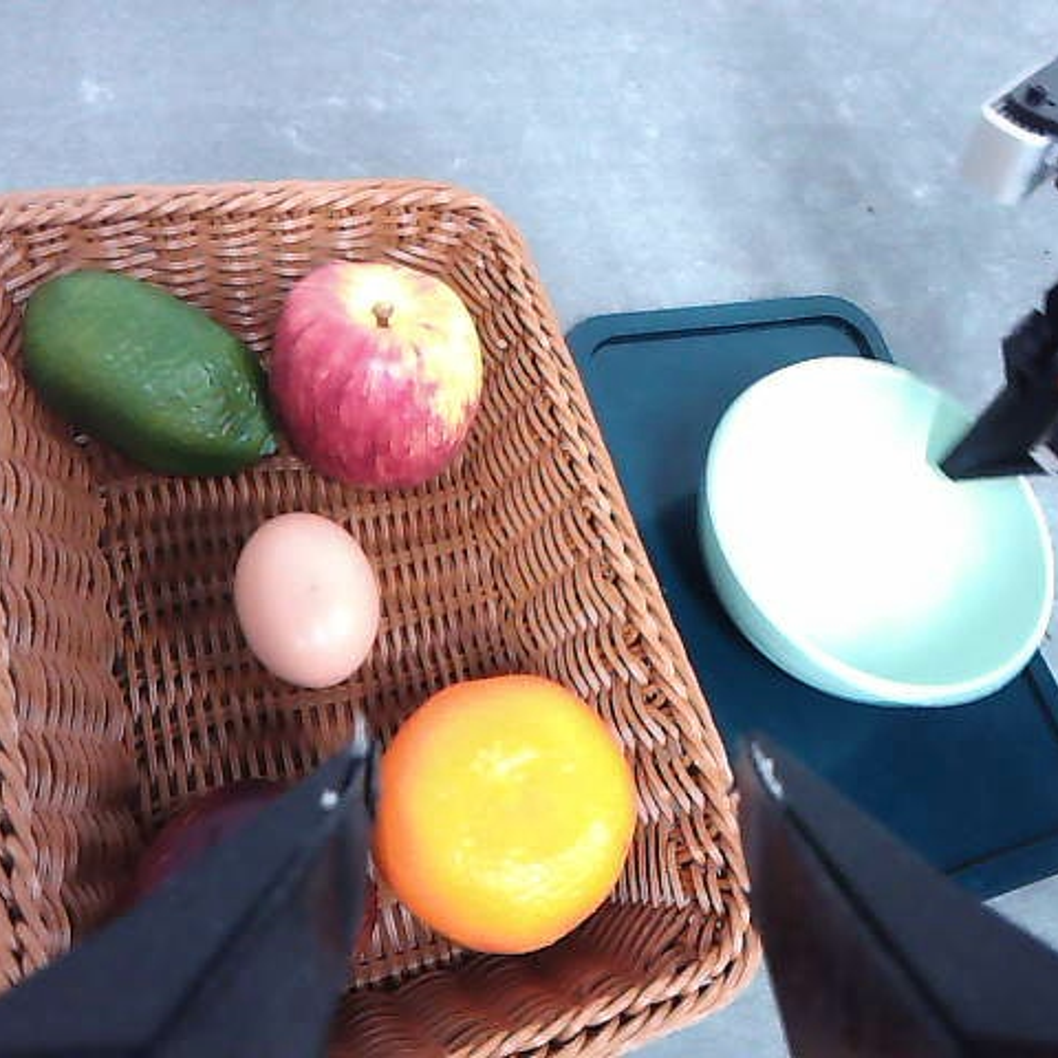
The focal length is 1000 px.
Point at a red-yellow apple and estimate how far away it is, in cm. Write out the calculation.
Position in the image: (375, 362)
Endpoints: (376, 265), (376, 486)
Size in pixels = 486 − 265 = 221 px
Real size ≈ 7.4 cm
Depth = focal length × real size / size in pixels = 1000 × 7.4 / 221 = 33.5 cm
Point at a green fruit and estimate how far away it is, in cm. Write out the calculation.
Position in the image: (131, 362)
Endpoints: (112, 444), (191, 307)
Size in pixels = √((191 − 112)² + (444 − 307)²) = 158 px
Real size ≈ 5.2 cm
Depth = focal length × real size / size in pixels = 1000 × 5.2 / 158 = 32.9 cm
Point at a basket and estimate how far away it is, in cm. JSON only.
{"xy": [115, 695], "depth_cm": 31.2}
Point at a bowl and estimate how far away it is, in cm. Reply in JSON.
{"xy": [895, 583], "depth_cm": 41.3}
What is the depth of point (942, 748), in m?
0.398
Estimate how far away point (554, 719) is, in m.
0.288
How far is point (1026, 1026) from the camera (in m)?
0.070
